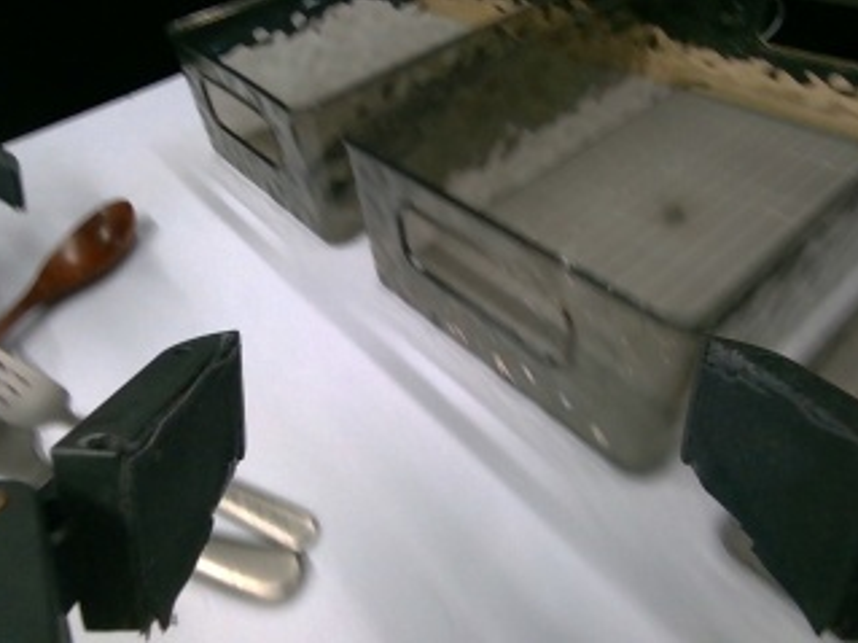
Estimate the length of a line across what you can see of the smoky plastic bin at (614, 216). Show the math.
Actual size ≈ 19.1 cm
Edges: (466, 54), (808, 324)
Size in the image = sqrt((808 - 466)^2 + (324 - 54)^2) = 436 px
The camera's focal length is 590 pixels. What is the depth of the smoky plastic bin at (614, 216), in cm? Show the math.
Depth = focal length * actual size / size in the image = 590 * 19.1 / 436 = 25.8 cm
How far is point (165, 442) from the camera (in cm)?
6.8
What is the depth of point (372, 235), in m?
0.253
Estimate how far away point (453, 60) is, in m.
0.278
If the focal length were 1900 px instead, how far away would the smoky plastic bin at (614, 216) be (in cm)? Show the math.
Depth = focal length * actual size / size in the image = 1900 * 19.1 / 436 = 83.2 cm
